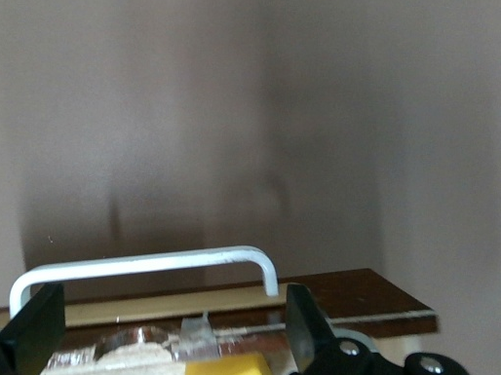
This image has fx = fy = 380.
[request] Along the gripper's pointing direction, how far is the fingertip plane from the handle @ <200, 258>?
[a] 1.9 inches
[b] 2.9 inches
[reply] b
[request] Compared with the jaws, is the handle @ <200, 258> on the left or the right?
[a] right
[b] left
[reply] a
